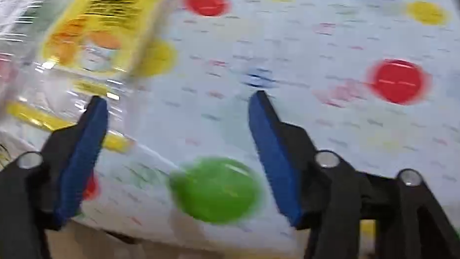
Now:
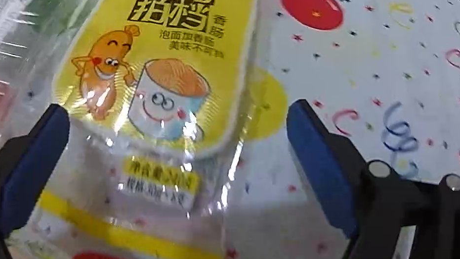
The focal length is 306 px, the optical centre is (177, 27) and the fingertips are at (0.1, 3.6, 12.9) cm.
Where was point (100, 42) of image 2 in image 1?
[66, 25]
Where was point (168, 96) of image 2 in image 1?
[99, 49]
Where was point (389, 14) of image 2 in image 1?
[270, 4]
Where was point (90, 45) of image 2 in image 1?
[60, 27]
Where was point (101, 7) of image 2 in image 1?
[69, 9]
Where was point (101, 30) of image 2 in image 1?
[67, 20]
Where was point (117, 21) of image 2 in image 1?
[76, 14]
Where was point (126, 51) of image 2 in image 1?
[79, 29]
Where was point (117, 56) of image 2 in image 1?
[74, 31]
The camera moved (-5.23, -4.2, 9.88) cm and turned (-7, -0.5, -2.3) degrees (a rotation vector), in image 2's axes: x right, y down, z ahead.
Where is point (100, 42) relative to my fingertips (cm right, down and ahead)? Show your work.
Match in image 1: (66, 25)
Lens distortion: small
With the camera's turn undone = (66, 25) rotated by (7, 0.5, 2.3) degrees = (69, -17)
Disparity in y = -17 - 42 = -59 px
Pixels from centre = -17 - 27 = -44 px
Depth = (focal length · move down - pixels from centre · move ahead) / disparity = (306 · (-4.2) - (-44) · 9.88) / (-59) = (-1285.2 - (-434.72)) / (-59) = -850.48 / (-59) = 14.4 cm
Right of the camera = (x - centre x) · depth / focal length = (100 - 177) · 14.4 / 306 = -3.6 cm
Down from the camera = (y - centre y) · depth / focal length = (42 - 27) · 14.4 / 306 = 0.7 cm
From the fingertips = (right, down, depth) - fingertips = (-3.6, 0.7, 14.4) - (0.1, 3.6, 12.9) = (-3.7, -2.9, 1.5) cm
Would the fingertips close on that exact spot? no
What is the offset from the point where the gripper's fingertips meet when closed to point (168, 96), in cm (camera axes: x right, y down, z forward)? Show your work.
Match in image 1: (99, 49)
Lens distortion: small
With the camera's turn undone = (99, 49) rotated by (7, 0.5, 2.3) degrees = (102, 8)
Disparity in y = 8 - 96 = -88 px
Pixels from centre = 8 - 27 = -19 px
Depth = (focal length · move down - pixels from centre · move ahead) / disparity = (306 · (-4.2) - (-19) · 9.88) / (-88) = (-1285.2 - (-187.72)) / (-88) = -1097.48 / (-88) = 12.5 cm
Right of the camera = (x - centre x) · depth / focal length = (168 - 177) · 12.5 / 306 = -0.4 cm
Down from the camera = (y - centre y) · depth / focal length = (96 - 27) · 12.5 / 306 = 2.8 cm
From the fingertips = (right, down, depth) - fingertips = (-0.4, 2.8, 12.5) - (0.1, 3.6, 12.9) = (-0.5, -0.8, -0.4) cm
Would the fingertips close on that exact spot? yes
